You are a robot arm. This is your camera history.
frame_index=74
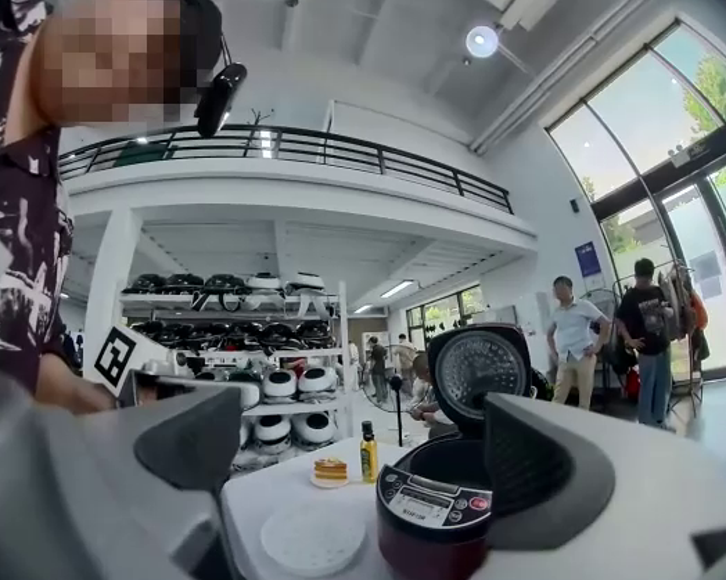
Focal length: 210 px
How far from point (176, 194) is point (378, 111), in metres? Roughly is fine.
3.4

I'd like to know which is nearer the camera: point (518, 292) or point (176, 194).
point (176, 194)

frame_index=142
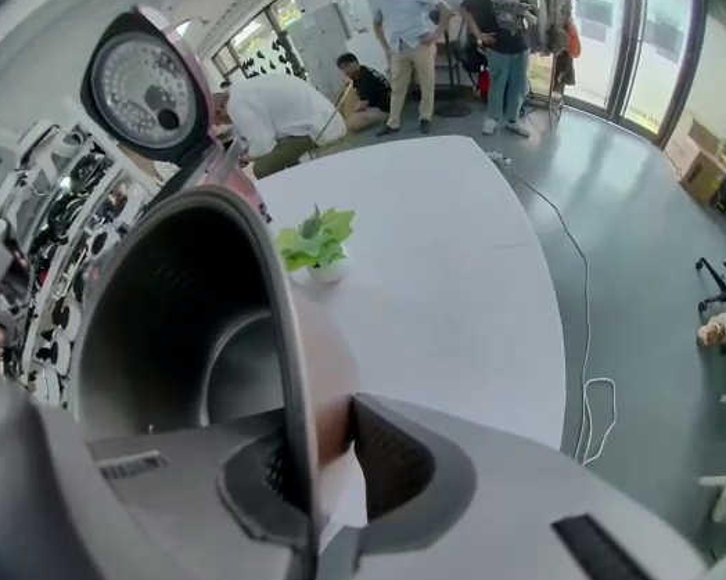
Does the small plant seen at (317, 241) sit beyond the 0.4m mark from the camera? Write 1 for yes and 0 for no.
0

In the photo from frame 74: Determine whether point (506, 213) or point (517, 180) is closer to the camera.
point (506, 213)

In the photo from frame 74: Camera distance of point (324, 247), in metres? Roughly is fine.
3.1

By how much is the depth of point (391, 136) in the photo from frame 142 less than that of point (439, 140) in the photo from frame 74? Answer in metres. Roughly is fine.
1.5

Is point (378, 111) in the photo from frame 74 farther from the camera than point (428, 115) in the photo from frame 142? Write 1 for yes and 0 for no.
1

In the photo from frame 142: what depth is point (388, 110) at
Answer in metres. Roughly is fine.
2.0

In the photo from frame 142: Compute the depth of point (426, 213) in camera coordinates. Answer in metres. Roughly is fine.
0.3

